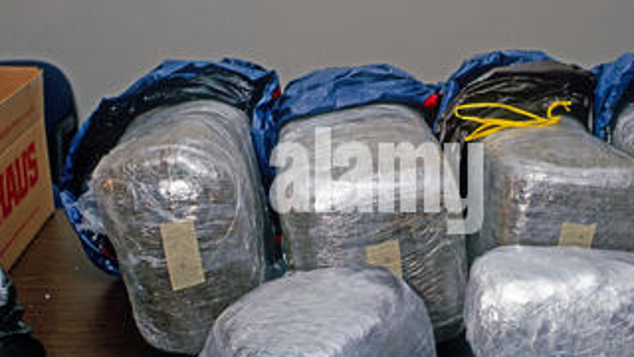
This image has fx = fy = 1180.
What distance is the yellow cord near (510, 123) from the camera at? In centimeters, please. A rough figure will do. Around 199 cm.
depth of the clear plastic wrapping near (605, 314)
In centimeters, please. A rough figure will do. 160 cm.
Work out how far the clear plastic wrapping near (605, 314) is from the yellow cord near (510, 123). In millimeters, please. Close to 490 mm.
